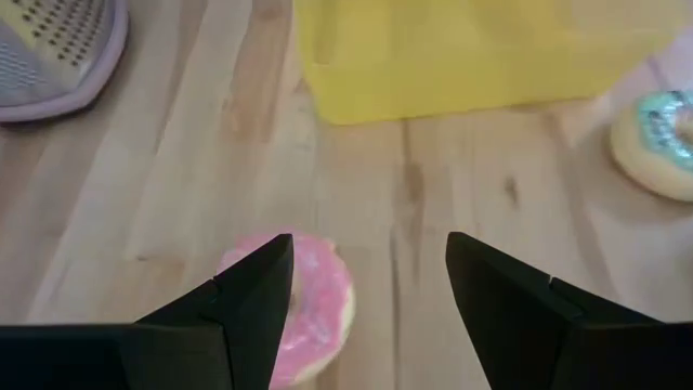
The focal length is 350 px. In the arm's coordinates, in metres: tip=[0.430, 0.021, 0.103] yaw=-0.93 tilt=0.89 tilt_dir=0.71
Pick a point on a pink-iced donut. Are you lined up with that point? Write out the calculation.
Pink-iced donut: at (321, 310)
Where the gripper would land, going straight down: (377, 318)
Gap right in the picture ≈ -0.028 m
Gap up in the picture ≈ -0.001 m
Picture right, in the arm's axes = (cos(yaw), sin(yaw)) = (cos(-0.93), sin(-0.93)) = (0.598, -0.802)
Picture up, in the arm's axes = (-sin(yaw), cos(yaw)) = (0.802, 0.598)
Move = gap right · picture right + gap up · picture up = -0.028 · (0.598, -0.802) + (-0.001) · (0.802, 0.598) = (-0.018, 0.022) m
Goal = tip + move = (0.430, 0.021) + (-0.018, 0.022) = (0.412, 0.043) m
Length of the move = √((-0.018)² + 0.022²) = 0.028 m
Lined up (within 0.02 m)? 0.028 ≥ 0.02, so no
